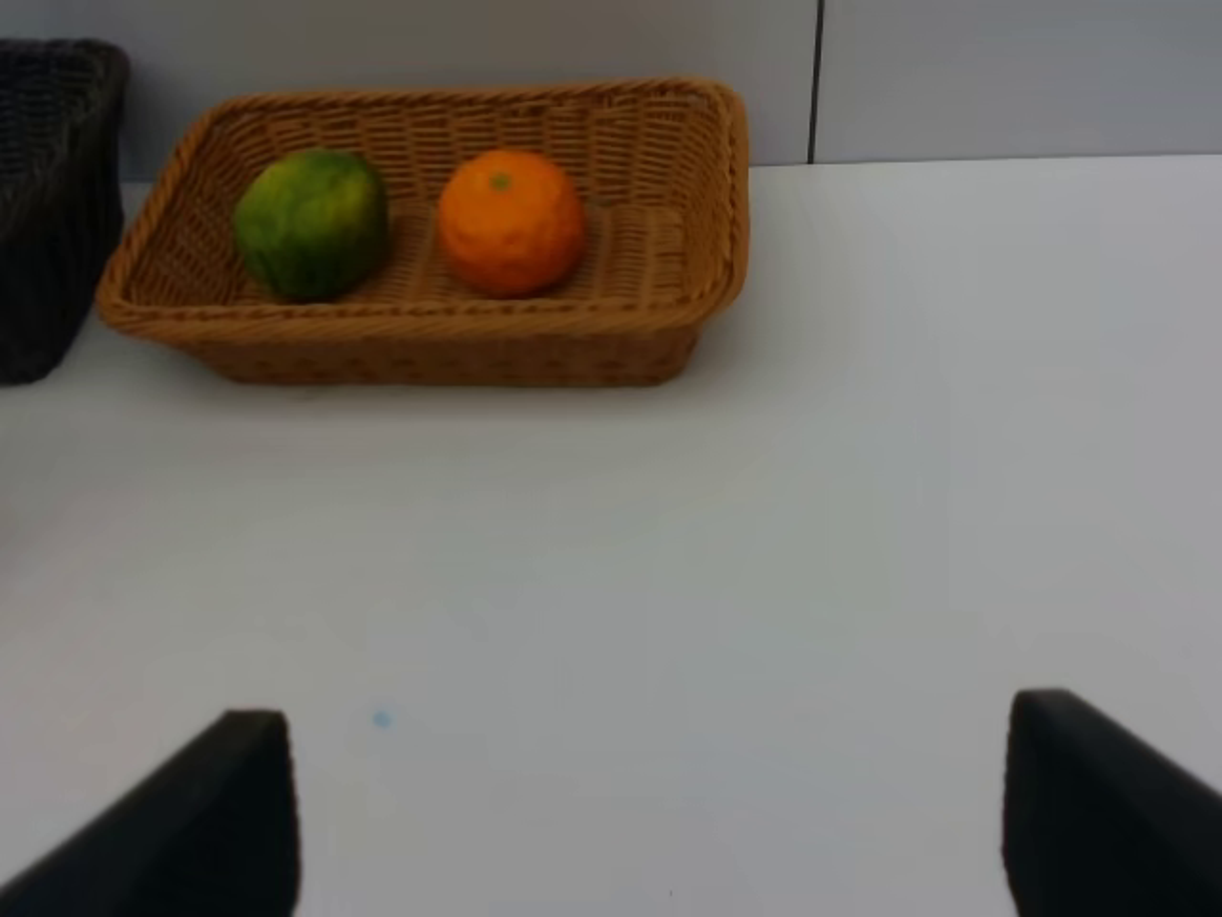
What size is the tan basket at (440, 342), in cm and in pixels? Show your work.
Physical size ~ 29.3 cm
Edge pixels: (121, 244), (749, 230)
Size in pixels = sqrt((749 - 121)**2 + (244 - 230)**2) = 628 px
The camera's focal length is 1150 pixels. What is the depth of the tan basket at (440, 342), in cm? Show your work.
Distance from the camera = focal length * physical size / size in pixels = 1150 * 29.3 / 628 = 53.7 cm
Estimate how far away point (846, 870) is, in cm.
38.0
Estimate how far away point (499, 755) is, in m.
0.418
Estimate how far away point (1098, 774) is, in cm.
9.8
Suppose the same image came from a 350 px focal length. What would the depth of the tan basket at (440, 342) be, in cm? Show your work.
Distance from the camera = focal length * physical size / size in pixels = 350 * 29.3 / 628 = 16.3 cm
